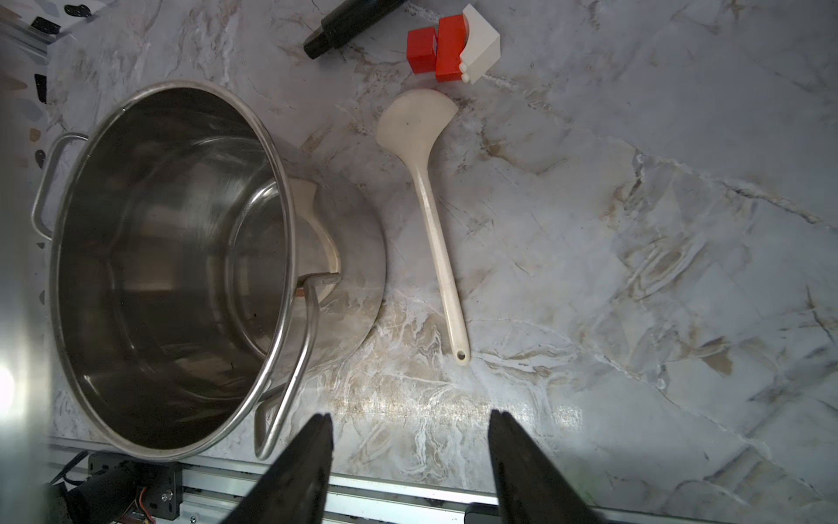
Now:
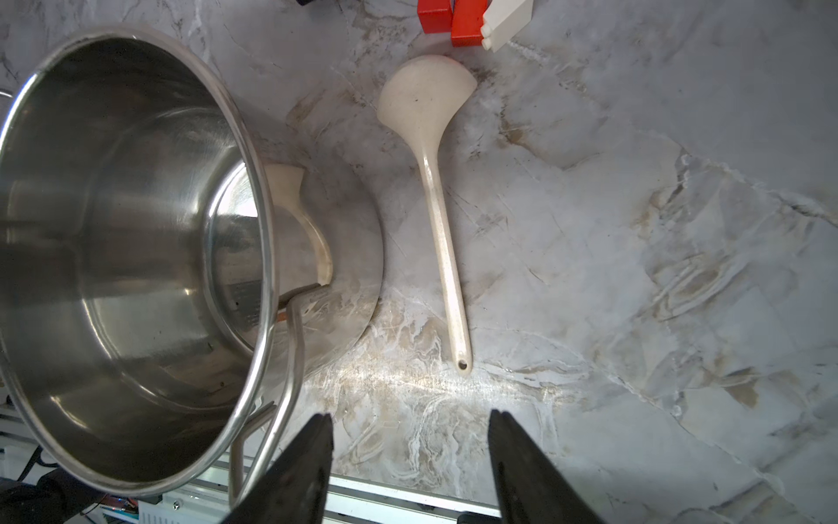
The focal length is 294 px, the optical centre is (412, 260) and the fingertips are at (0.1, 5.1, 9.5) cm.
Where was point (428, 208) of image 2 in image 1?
[422, 213]
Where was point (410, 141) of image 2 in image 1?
[404, 158]
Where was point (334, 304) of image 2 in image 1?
[342, 302]
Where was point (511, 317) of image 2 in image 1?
[502, 308]
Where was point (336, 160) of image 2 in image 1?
[343, 180]
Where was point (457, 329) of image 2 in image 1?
[454, 322]
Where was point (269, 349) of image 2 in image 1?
[288, 322]
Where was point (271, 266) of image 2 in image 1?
[292, 250]
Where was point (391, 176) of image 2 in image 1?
[390, 192]
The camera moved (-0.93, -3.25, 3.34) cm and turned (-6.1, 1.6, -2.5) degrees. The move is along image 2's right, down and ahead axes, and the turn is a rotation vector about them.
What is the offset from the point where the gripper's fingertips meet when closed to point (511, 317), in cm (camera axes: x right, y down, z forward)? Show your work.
Match in image 1: (502, 308)
Lens distortion: small
With the camera's turn undone = (502, 308) rotated by (6.1, -1.6, 2.5) degrees = (491, 280)
Disparity in y = 280 - 317 = -37 px
Pixels from centre = 280 - 260 = 20 px
Depth = (focal length * move down - pixels from centre * move ahead) / disparity = (294 * (-3.25) - 20 * 3.34) / (-37) = (-955.5 - 66.8) / (-37) = -1022.3 / (-37) = 27.6 cm
Right of the camera ~ 9.3 cm
Down from the camera ~ 5.0 cm
Offset = (right, down, depth) - fingertips = (9.3, 5.0, 27.6) - (0.1, 5.1, 9.5) = (9.2, -0.1, 18.1) cm
Would the fingertips close on that exact spot? no
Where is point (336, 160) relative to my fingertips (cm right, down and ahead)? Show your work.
Match in image 1: (343, 180)
Lens distortion: small
With the camera's turn undone = (343, 180) rotated by (6.1, -1.6, 2.5) degrees = (336, 141)
Disparity in y = 141 - 160 = -19 px
Pixels from centre = 141 - 260 = -119 px
Depth = (focal length * move down - pixels from centre * move ahead) / disparity = (294 * (-3.25) - (-119) * 3.34) / (-19) = (-955.5 - (-397.46)) / (-19) = -558.04 / (-19) = 29.4 cm
Right of the camera ~ -7.6 cm
Down from the camera ~ -9.3 cm
Offset = (right, down, depth) - fingertips = (-7.6, -9.3, 29.4) - (0.1, 5.1, 9.5) = (-7.7, -14.4, 19.9) cm
Would the fingertips close on that exact spot? no
